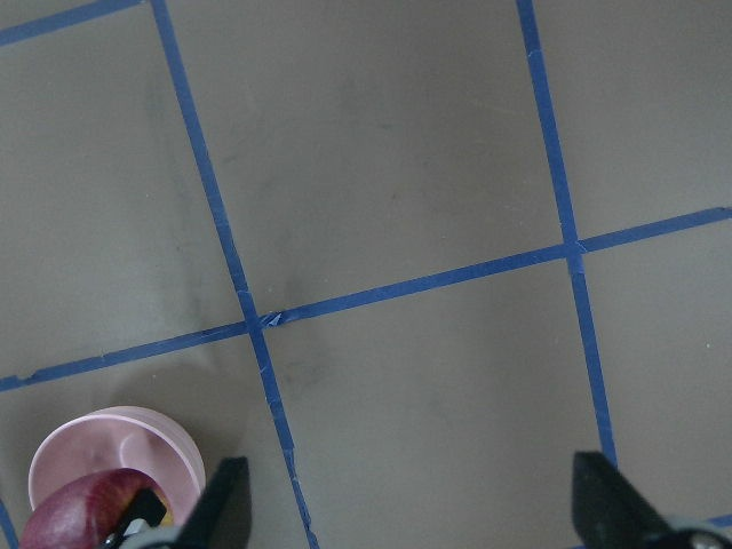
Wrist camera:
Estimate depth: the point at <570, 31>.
34.9 centimeters.
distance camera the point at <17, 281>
39.1 centimeters.
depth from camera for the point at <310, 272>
38.3 centimeters.
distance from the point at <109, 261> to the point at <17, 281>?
7.2 centimeters.
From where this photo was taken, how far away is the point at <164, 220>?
37.9 centimeters.
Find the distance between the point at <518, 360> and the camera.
38.9 centimeters.
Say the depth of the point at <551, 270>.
37.7 centimeters.
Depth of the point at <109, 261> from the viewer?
38.6 centimeters.
